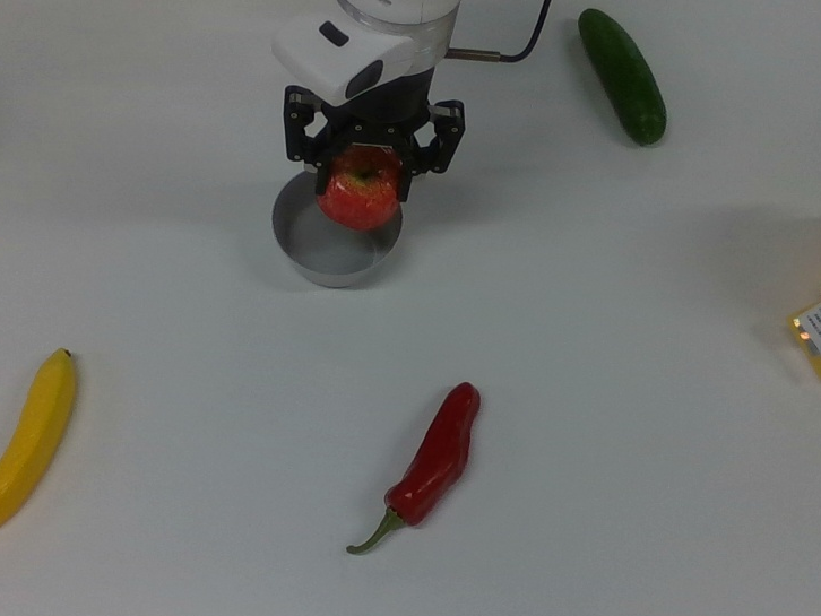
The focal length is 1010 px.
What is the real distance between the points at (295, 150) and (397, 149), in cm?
8.1
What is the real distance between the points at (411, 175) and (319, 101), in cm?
10.7
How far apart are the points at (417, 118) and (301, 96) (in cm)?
9.0
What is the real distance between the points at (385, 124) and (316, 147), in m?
0.07
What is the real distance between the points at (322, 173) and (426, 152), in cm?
8.7
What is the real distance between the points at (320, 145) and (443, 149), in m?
0.10
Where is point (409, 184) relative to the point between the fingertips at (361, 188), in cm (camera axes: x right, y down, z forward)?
4.1, 0.0, -2.0
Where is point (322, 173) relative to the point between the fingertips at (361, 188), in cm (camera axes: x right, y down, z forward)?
-3.1, -0.8, -3.4
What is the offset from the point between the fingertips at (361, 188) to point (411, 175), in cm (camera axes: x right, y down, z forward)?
4.2, -0.6, -3.0
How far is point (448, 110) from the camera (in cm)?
78.1
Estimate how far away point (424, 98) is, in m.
0.74
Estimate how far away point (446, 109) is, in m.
0.78
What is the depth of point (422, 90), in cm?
73.1
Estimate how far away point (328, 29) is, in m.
0.66
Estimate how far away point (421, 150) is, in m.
0.82
